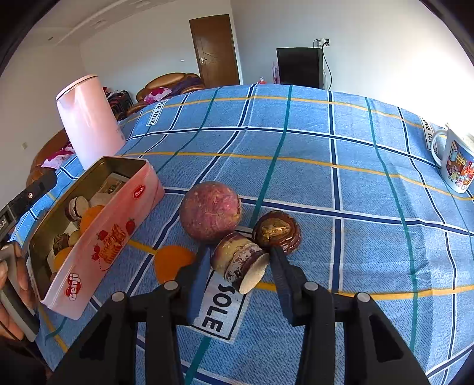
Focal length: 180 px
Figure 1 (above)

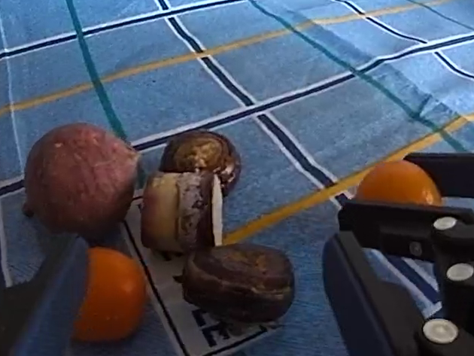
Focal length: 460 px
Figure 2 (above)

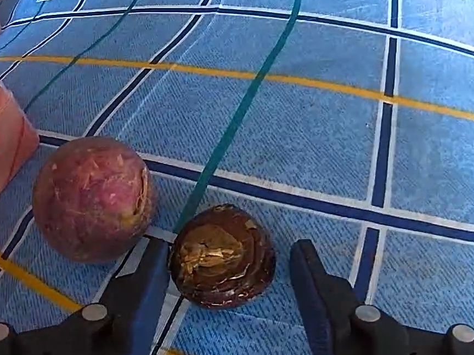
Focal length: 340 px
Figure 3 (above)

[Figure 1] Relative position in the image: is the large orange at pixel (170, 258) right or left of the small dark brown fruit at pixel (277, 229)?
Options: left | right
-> left
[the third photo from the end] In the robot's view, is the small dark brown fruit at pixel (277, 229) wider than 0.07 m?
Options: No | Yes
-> No
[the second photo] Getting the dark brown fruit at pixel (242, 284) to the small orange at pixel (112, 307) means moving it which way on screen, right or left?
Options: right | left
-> left
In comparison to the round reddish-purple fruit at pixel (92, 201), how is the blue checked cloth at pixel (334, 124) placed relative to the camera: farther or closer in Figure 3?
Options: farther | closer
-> farther
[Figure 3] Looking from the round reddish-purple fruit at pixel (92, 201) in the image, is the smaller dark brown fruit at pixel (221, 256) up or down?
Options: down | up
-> down
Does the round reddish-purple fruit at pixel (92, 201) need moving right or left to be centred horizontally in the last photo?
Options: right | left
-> right
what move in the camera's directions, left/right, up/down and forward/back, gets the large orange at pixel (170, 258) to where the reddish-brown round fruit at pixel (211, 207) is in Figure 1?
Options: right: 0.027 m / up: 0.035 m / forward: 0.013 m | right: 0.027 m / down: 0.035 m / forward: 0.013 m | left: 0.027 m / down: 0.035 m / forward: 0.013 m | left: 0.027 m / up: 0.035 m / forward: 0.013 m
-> right: 0.027 m / up: 0.035 m / forward: 0.013 m
